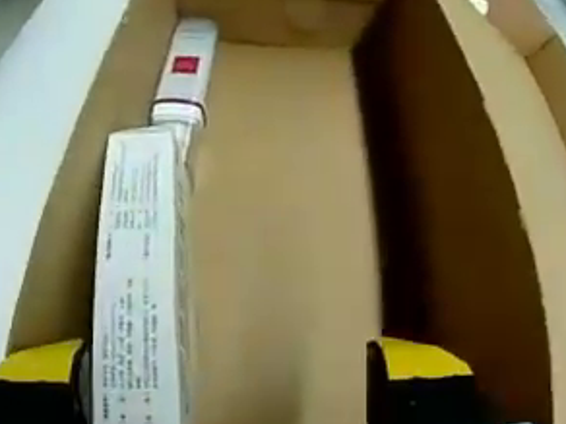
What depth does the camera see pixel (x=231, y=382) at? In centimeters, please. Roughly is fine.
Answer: 17
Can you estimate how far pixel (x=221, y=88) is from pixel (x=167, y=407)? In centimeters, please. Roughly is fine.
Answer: 20
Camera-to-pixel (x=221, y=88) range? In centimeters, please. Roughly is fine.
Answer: 25
